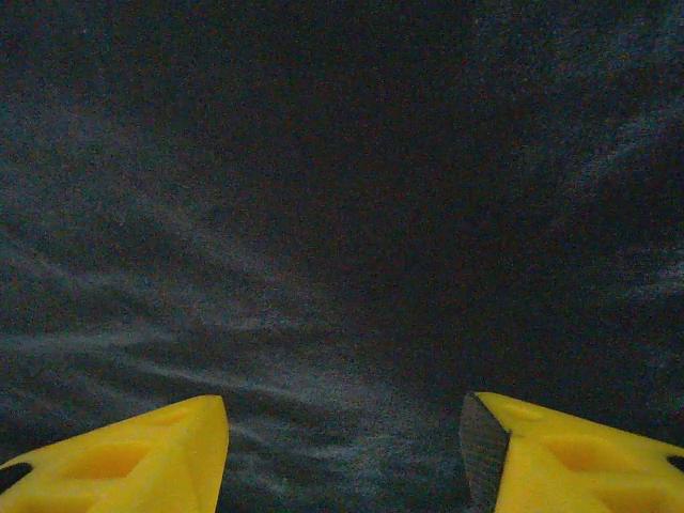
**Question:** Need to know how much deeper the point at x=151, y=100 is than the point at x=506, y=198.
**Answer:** 2.8cm.

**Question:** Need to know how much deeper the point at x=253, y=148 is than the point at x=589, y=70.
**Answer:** 3.9cm.

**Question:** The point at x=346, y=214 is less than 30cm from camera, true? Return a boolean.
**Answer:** True

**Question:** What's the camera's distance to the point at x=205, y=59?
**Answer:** 13.0cm.

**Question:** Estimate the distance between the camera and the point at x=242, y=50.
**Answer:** 12.5cm.

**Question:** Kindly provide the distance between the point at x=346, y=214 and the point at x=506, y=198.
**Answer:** 4.7cm.

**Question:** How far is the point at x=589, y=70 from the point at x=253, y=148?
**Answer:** 9.4cm.

